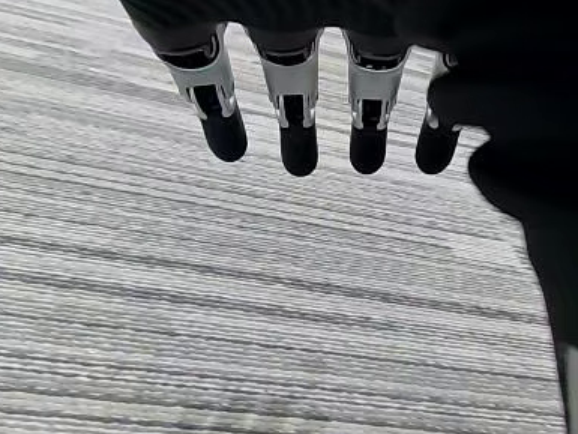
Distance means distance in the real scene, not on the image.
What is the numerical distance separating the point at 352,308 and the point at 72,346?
0.555 feet

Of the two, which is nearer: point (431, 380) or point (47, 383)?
point (47, 383)

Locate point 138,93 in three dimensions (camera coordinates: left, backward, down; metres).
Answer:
(0.149, -0.501, -0.122)

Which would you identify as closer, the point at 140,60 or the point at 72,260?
the point at 72,260

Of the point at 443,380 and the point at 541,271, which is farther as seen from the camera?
the point at 443,380

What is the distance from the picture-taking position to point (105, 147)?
1.353 ft

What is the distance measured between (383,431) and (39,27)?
22.41 inches

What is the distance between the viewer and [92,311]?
0.275 metres

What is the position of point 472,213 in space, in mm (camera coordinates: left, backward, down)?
(-179, -449, -3)

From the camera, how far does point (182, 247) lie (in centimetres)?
33.4

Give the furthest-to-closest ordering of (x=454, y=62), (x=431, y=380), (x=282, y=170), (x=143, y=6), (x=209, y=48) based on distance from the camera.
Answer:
(x=282, y=170), (x=431, y=380), (x=209, y=48), (x=143, y=6), (x=454, y=62)

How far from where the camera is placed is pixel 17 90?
1.496 ft

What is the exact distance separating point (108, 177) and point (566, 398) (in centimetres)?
36.4

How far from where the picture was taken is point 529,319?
34.5cm

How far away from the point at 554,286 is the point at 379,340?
245 mm

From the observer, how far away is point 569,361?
0.225ft

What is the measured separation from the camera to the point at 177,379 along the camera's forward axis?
0.250 metres

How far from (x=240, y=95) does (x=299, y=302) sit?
311mm

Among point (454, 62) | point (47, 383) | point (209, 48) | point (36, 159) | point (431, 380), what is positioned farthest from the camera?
point (36, 159)

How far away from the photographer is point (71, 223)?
33.1cm

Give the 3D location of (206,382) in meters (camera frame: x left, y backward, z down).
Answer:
(0.044, -0.251, 0.089)

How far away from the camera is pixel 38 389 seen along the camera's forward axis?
23.2 centimetres

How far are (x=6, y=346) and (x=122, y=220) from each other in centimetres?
11.8
